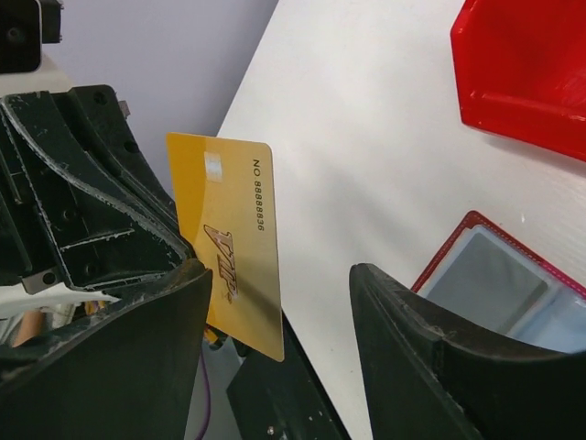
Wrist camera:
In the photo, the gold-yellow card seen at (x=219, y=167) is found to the left of the gripper.
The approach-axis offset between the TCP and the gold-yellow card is 2 centimetres.
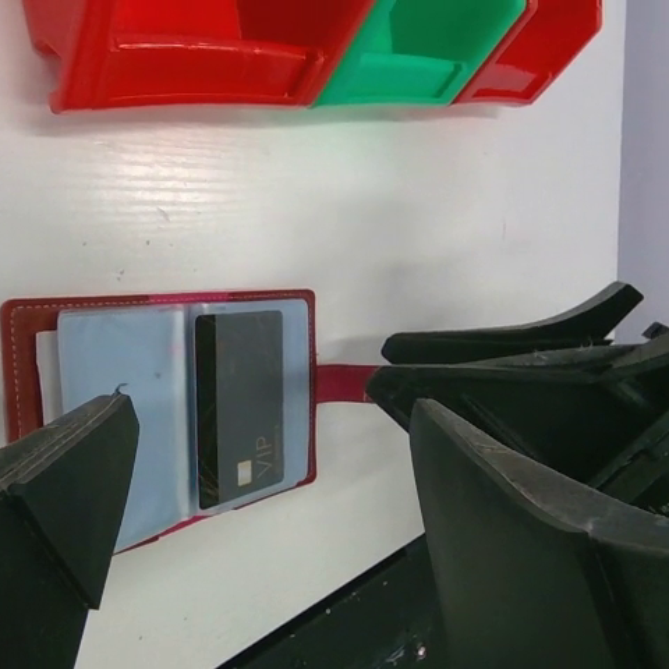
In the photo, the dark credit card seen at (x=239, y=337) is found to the left of the gripper.
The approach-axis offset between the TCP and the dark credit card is 9 centimetres.
